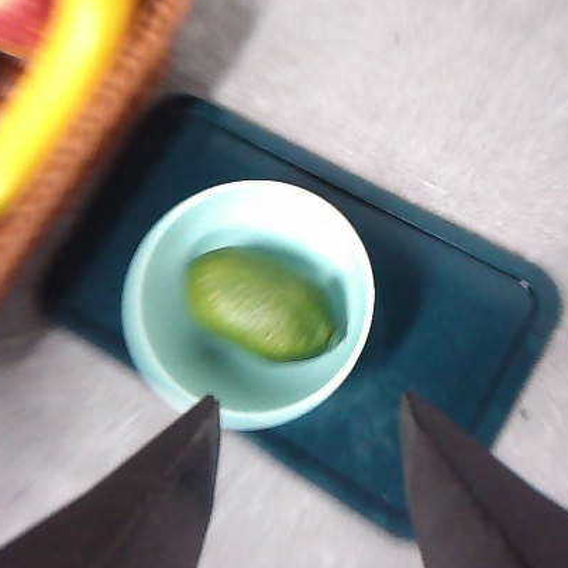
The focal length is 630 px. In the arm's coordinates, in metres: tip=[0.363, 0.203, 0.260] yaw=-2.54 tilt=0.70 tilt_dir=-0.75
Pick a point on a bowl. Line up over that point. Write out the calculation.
Bowl: pixel (158, 267)
Where the gripper would land: (382, 450)
Offset right in the picture ≈ -0.110 m
Offset up in the picture ≈ 0.087 m
Picture right, in the arm's axes = (cos(yaw), sin(yaw)) = (cos(-2.54), sin(-2.54)) = (-0.824, -0.566)
Picture up, in the arm's axes = (-sin(yaw), cos(yaw)) = (0.566, -0.824)
Move = offset right × picture right + offset up × picture up = -0.110 × (-0.824, -0.566) + 0.087 × (0.566, -0.824) = (0.140, -0.009) m
Target = tip + move = (0.363, 0.203) + (0.140, -0.009) = (0.503, 0.194) m
Length of the move = √(0.140² + (-0.009)²) = 0.140 m
Lined up before the move (within 0.02 m)? 0.140 ≥ 0.02, so no
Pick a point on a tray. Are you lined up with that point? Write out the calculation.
Tray: pixel (465, 323)
Where the gripper would land: (382, 450)
Offset right in the picture ≈ 0.047 m
Offset up in the picture ≈ 0.067 m
Picture right, in the arm's axes = (cos(yaw), sin(yaw)) = (cos(-2.54), sin(-2.54)) = (-0.824, -0.566)
Picture up, in the arm's axes = (-sin(yaw), cos(yaw)) = (0.566, -0.824)
Move = offset right × picture right + offset up × picture up = 0.047 × (-0.824, -0.566) + 0.067 × (0.566, -0.824) = (-0.001, -0.082) m
Target = tip + move = (0.363, 0.203) + (-0.001, -0.082) = (0.362, 0.121) m
Length of the move = √((-0.001)² + (-0.082)²) = 0.082 m
Lined up (within 0.02 m)? 0.082 ≥ 0.02, so no
